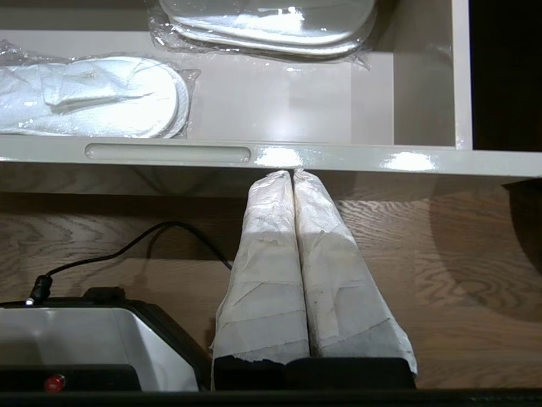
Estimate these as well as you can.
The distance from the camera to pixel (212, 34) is 46.2 cm.
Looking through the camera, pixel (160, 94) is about 43.3 cm away.
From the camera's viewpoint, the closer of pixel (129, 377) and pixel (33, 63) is pixel (33, 63).
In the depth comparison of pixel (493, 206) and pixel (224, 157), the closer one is pixel (224, 157).
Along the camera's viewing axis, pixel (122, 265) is 83.2 cm out.
